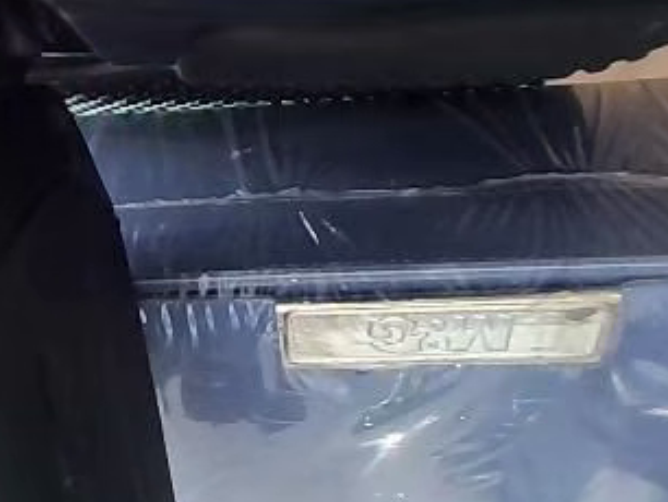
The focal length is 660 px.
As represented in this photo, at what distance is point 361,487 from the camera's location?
0.354 ft

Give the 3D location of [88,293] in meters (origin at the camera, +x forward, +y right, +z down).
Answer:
(0.065, -0.025, 0.004)

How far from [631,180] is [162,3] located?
66 mm

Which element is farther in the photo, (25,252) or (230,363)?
(230,363)

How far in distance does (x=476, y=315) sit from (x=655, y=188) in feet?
0.091

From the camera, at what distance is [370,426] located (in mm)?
100

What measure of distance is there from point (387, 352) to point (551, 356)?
0.070 ft

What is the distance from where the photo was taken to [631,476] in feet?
0.361

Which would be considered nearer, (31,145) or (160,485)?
(31,145)

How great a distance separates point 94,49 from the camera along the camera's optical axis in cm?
6.1

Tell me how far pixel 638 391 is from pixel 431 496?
3.4 cm

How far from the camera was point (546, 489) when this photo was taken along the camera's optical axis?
111mm

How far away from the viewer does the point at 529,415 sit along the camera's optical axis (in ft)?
0.331

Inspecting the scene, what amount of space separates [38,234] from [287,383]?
49mm

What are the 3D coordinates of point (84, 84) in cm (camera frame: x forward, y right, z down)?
(6.9, -2.7, -1.8)

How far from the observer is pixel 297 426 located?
3.94 inches

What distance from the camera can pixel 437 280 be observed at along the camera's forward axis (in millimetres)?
86

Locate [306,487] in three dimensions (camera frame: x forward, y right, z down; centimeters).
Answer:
(10.8, -0.4, 3.9)

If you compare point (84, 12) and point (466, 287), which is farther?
point (466, 287)

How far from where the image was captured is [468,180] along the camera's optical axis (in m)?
0.094

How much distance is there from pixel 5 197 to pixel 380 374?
0.059 metres
